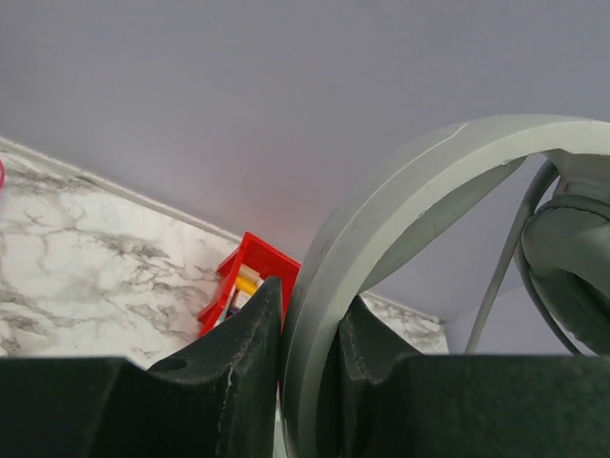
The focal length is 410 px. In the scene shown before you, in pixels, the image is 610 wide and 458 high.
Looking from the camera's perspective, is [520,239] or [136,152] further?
[136,152]

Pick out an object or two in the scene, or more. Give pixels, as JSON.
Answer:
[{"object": "band", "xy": [456, 157]}]

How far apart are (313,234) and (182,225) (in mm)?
218

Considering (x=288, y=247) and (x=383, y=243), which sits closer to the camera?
(x=383, y=243)

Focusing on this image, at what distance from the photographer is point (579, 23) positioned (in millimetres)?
420

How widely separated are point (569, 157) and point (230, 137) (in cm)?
48.5

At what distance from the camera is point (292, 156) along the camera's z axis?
0.59m

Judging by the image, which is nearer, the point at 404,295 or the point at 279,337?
the point at 279,337

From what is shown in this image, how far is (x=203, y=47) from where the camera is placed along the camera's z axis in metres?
0.47

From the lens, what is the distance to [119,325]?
531mm

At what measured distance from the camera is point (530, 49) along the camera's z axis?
445 millimetres

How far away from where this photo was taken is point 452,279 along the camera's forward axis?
2.767 feet

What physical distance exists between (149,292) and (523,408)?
599mm

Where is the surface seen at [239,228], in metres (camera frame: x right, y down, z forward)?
(-0.112, 0.000, 0.720)

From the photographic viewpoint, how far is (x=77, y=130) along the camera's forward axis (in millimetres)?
566

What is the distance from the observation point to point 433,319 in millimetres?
973

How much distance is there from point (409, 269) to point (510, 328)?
11.05 inches

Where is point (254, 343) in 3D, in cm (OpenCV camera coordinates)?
(-1.1, 2.4, 8.9)
